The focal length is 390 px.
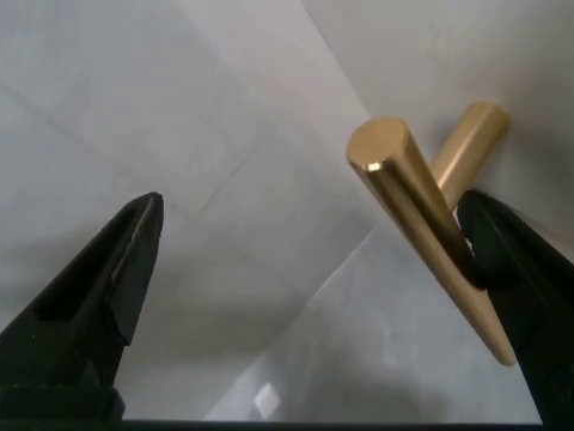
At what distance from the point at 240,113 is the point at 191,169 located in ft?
0.365

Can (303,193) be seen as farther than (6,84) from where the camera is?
Yes

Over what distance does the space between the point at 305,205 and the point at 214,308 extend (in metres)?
0.261

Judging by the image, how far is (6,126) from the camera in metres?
0.450

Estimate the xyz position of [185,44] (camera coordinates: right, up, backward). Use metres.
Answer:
(-0.125, 0.211, -0.481)

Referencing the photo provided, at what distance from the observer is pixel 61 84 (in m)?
0.450

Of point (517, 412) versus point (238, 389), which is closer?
point (517, 412)

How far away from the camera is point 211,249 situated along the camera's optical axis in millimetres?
678

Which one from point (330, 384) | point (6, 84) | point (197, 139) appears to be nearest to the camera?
point (6, 84)

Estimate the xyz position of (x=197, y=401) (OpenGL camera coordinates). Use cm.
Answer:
(-19.4, -40.4, -84.7)

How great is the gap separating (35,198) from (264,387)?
0.591m

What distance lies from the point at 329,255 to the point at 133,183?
421 mm

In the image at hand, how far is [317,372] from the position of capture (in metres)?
0.774

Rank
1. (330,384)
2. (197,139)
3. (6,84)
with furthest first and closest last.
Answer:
1. (330,384)
2. (197,139)
3. (6,84)

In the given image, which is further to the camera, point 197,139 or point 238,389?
point 238,389

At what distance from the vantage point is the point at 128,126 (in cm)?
51.3

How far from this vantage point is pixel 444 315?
0.674 meters

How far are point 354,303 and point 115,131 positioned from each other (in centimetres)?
53.7

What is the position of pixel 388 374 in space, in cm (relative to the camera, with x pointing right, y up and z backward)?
(17.8, -27.9, -69.0)

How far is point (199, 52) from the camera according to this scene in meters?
0.492

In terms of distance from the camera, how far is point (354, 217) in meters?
0.792

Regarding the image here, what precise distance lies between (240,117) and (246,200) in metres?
0.144

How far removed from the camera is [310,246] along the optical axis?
2.571 ft
